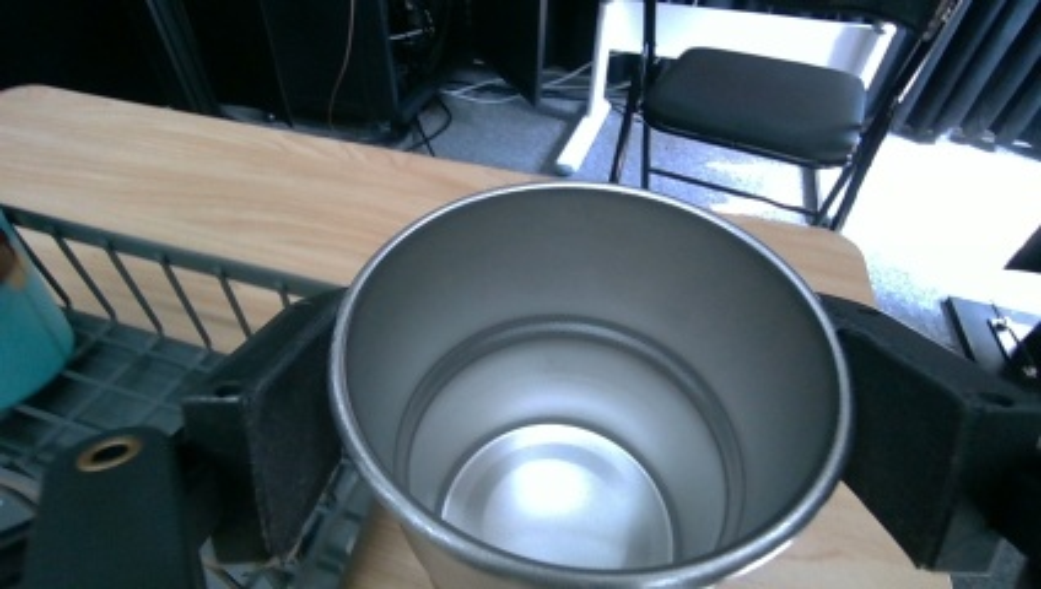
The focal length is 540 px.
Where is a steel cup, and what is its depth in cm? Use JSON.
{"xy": [590, 393], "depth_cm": 12.8}
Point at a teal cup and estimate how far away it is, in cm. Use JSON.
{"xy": [28, 322], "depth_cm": 21.0}
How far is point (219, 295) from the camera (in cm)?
33.2
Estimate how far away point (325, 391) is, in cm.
7.8
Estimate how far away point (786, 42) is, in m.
1.533
